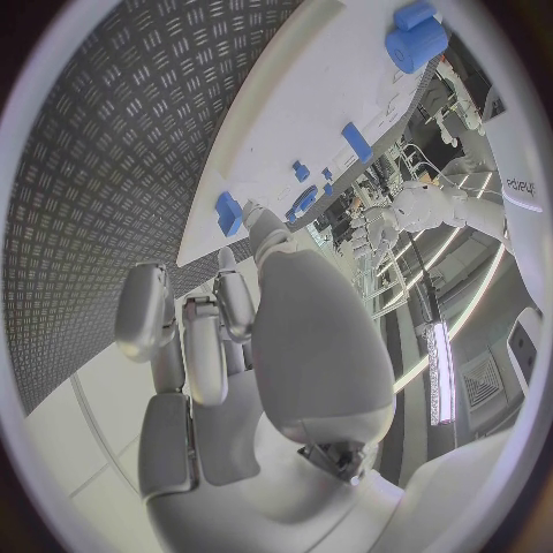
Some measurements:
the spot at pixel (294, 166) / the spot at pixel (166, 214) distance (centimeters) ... 12.2
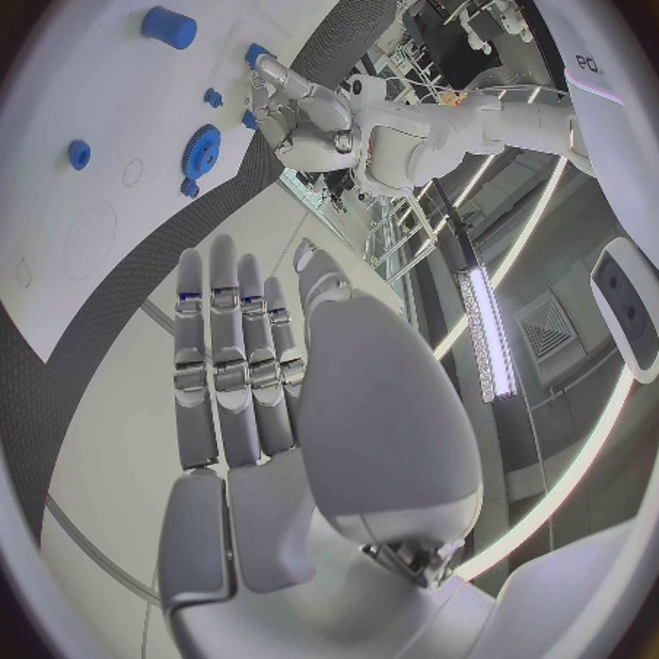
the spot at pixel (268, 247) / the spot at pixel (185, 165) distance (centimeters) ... 137.2
